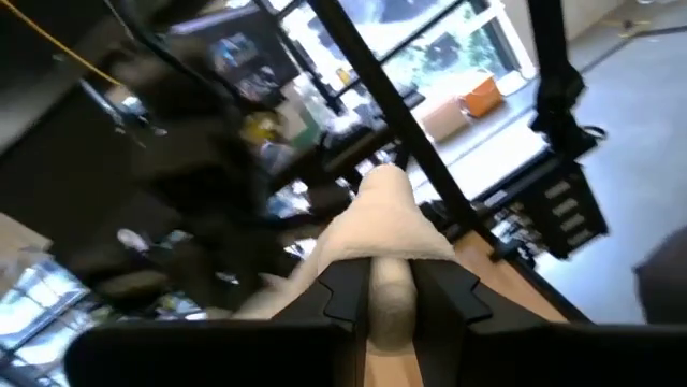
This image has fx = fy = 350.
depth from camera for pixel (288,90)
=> 94.9cm.
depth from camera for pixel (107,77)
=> 290.5cm.
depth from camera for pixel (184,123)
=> 23.7cm.
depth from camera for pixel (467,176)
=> 232.2cm.
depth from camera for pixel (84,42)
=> 281.9cm.
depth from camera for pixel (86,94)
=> 295.2cm.
